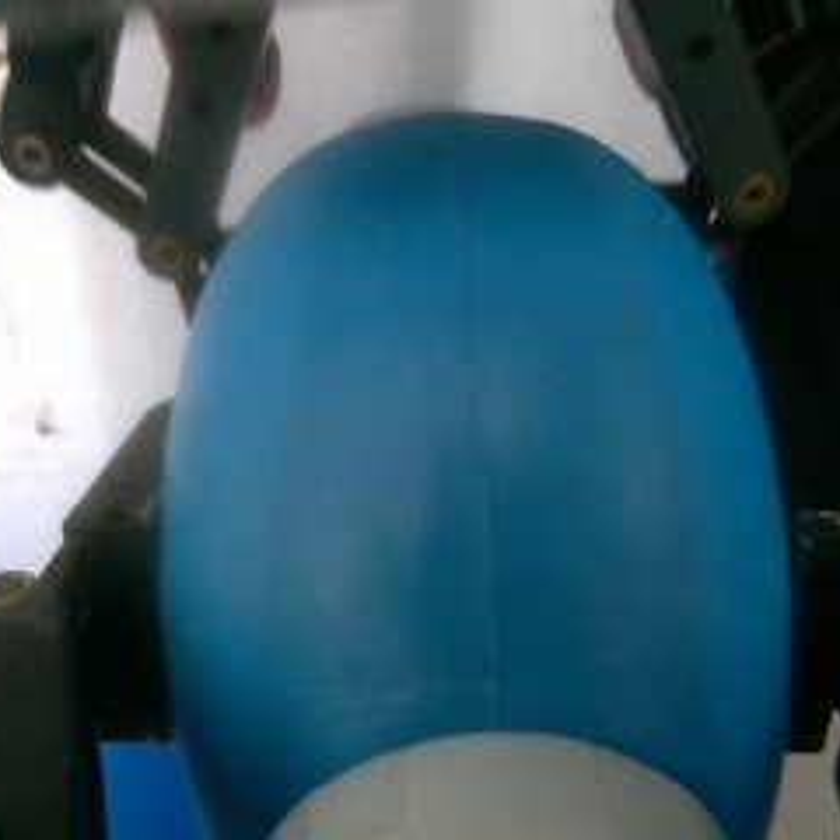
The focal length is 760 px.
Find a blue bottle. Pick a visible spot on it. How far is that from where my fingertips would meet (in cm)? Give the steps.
Where the fingertips would meet: at (426, 463), depth ~ 11.2 cm
Blue bottle: at (474, 474), depth ~ 6.6 cm
Forward = object depth - fingertip depth = 6.6 - 11.2 = -4.6 cm
Right of the fingertips ~ 0.0 cm
Down from the fingertips ~ -0.2 cm
Total distance = sqrt(forward**2 + right**2 + down**2) = sqrt((-4.6)**2 + 0.0**2 + (-0.2)**2) = 4.6 cm
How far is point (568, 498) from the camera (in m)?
0.066
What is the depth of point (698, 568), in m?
0.066
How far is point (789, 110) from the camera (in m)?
0.102
